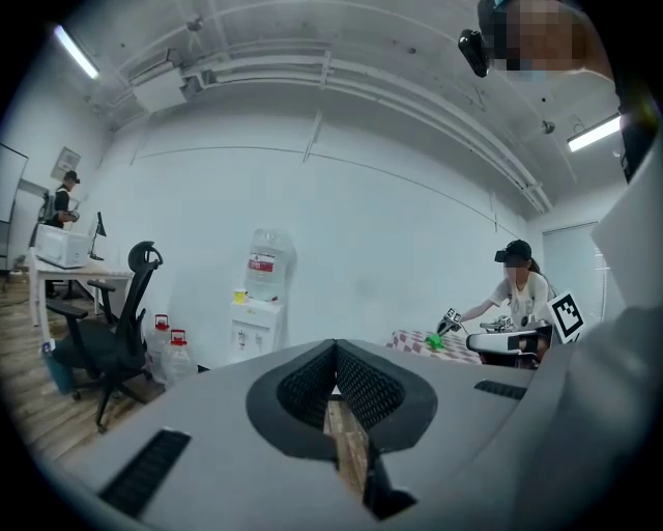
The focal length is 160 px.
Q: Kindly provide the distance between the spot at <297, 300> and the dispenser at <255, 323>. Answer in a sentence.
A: The distance separating the spot at <297, 300> and the dispenser at <255, 323> is roughly 381 mm.
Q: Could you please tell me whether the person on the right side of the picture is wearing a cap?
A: Yes, the person on the right is wearing a dark cap.
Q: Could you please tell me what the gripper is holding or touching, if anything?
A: The gripper doesn't appear to be holding anything.
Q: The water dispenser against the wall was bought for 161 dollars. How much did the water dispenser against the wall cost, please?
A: The water dispenser cost 161 dollars.
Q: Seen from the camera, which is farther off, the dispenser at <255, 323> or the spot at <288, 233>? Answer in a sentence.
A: In this photo, of the dispenser at <255, 323> and the spot at <288, 233>, the more distant one is the spot at <288, 233>.
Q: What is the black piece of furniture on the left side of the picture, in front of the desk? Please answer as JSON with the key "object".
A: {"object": "office chair"}
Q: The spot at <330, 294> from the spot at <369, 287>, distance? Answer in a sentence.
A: The actual distance between the spot at <330, 294> and the spot at <369, 287> is close to 310 mm.
